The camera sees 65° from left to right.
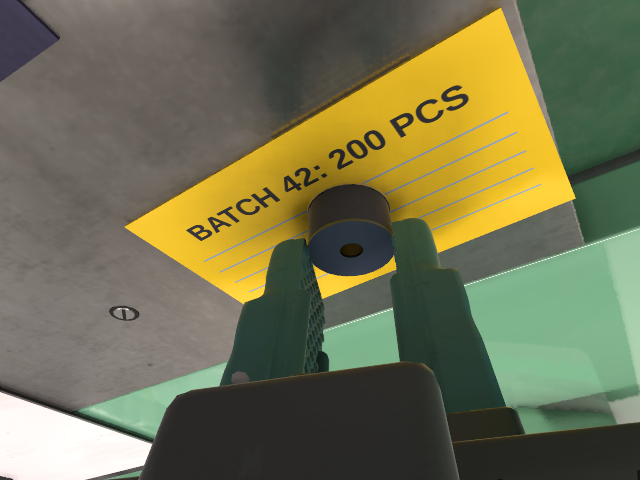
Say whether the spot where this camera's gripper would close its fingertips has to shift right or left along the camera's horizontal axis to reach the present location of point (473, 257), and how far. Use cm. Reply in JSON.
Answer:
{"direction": "right", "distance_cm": 4.7}

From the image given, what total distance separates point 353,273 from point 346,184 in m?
0.030

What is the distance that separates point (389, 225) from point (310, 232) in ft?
0.079

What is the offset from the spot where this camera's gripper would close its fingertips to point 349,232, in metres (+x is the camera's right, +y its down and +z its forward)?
(-0.003, -0.011, -0.012)

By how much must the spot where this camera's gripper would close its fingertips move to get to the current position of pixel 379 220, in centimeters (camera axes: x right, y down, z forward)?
(0.6, -1.4, -1.1)

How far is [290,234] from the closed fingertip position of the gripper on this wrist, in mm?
27

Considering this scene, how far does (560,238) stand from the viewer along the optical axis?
182mm

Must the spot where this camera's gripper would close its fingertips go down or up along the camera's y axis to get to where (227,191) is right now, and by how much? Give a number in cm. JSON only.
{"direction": "up", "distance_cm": 2.3}

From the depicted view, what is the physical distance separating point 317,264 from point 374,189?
29mm

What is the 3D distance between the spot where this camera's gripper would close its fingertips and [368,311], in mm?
64

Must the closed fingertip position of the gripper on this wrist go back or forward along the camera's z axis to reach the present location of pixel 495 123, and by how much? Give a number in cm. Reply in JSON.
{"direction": "back", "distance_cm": 2.0}

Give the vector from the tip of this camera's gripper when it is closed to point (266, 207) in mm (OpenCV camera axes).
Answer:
(-29, -19, 2)

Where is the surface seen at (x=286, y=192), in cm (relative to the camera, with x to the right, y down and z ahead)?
(-1.0, -1.5, 15.5)

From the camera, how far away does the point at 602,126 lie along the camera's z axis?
1.158 meters

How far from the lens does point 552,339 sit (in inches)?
9.58

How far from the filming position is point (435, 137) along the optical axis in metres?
0.140

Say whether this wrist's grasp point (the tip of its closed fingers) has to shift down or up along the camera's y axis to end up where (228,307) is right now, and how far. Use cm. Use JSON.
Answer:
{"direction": "down", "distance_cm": 2.0}

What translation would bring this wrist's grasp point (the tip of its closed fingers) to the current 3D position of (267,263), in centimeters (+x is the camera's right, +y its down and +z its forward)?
(-3.1, 0.0, 2.5)

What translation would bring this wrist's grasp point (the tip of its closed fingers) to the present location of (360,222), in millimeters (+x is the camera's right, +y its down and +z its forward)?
(0, -13, -15)

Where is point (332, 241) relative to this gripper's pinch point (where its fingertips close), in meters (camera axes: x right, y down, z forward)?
(-0.008, -0.008, -0.009)
